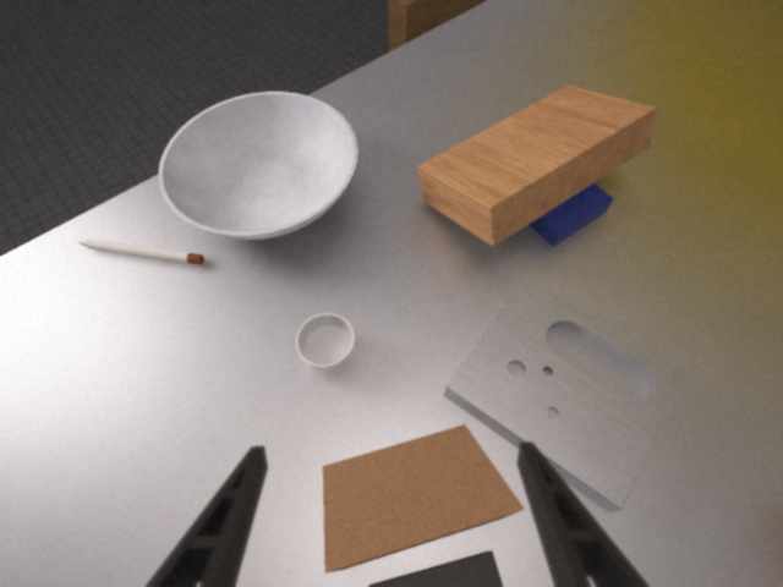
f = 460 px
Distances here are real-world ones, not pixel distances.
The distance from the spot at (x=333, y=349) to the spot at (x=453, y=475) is 12 cm.
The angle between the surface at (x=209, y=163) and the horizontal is 39°.
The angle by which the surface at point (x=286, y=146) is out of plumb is 60°.
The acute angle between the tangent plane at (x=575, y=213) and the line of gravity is 89°.
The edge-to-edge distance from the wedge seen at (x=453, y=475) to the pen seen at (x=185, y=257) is 18 cm.
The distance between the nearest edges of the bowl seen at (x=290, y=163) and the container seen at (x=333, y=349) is 7 cm.
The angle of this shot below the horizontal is 60°.
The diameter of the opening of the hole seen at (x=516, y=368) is 1 cm.
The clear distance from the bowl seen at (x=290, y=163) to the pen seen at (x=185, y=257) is 2 cm.
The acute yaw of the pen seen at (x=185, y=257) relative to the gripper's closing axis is 11°.
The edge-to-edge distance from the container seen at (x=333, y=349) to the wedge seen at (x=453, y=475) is 6 cm.
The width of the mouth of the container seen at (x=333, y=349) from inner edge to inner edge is 4 cm.
